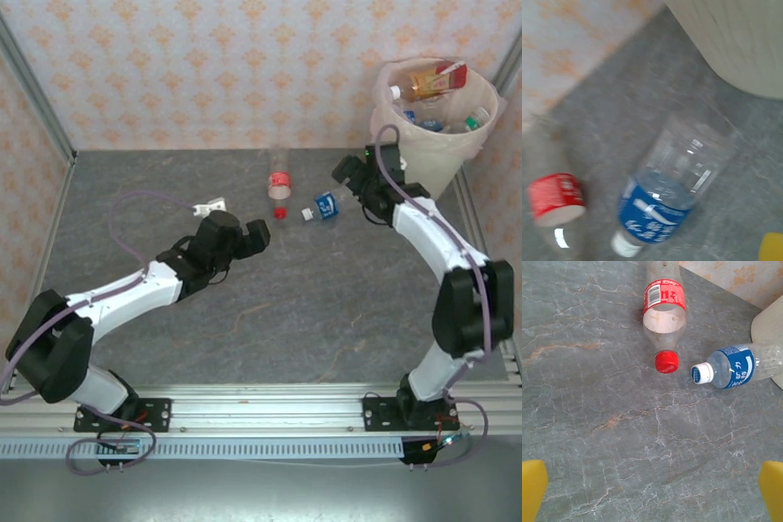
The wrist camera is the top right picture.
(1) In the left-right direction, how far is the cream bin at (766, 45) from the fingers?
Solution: 81 mm right
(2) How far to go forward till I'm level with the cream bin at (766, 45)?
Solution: about 98 mm
